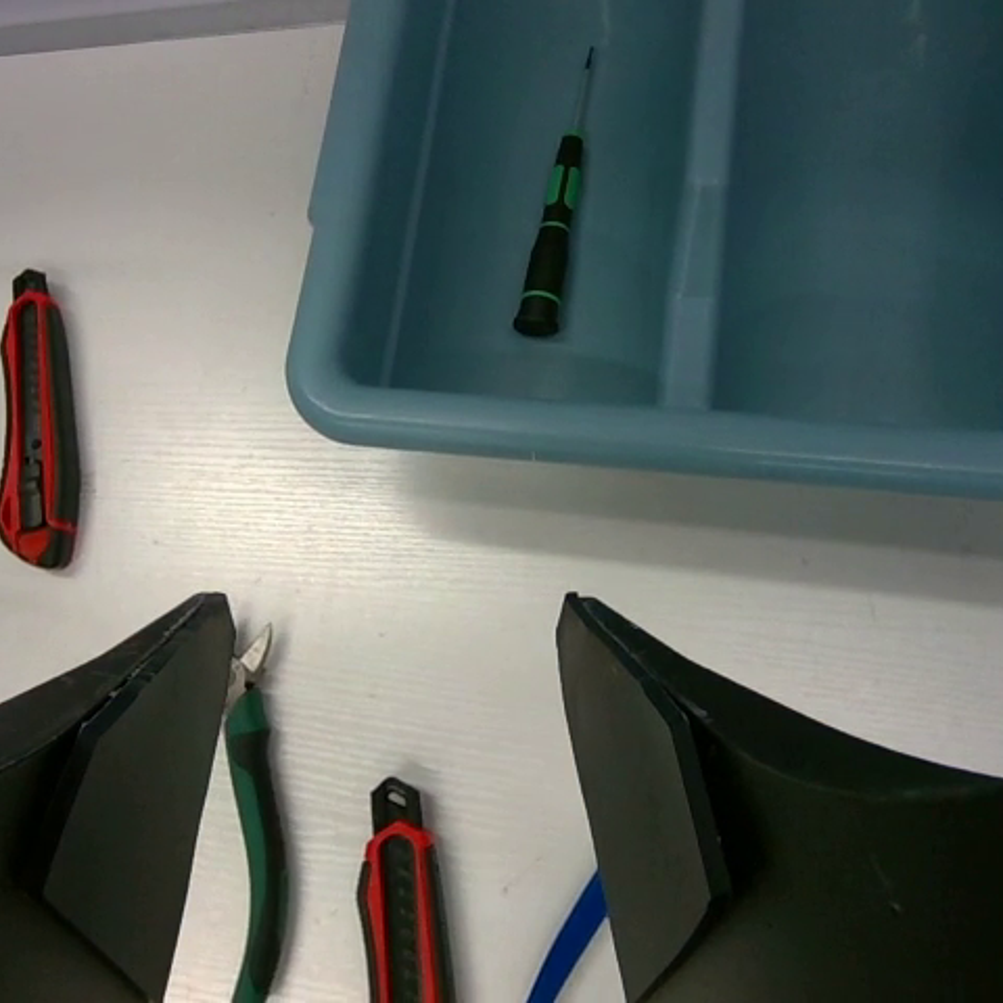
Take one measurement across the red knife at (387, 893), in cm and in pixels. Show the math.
True span ≈ 3.2 cm
Edge pixels: (357, 898), (440, 887)
Apparent span = √((440 − 357)² + (898 − 887)²) = 84 px
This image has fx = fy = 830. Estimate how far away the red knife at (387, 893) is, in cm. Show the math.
Distance = focal length × true span ÷ apparent span = 830 × 3.2 ÷ 84 = 31.6 cm
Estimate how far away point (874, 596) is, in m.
0.306
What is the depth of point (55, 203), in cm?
45.0
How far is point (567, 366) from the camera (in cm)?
34.0
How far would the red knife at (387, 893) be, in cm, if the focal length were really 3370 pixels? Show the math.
Distance = focal length × true span ÷ apparent span = 3370 × 3.2 ÷ 84 = 128.4 cm
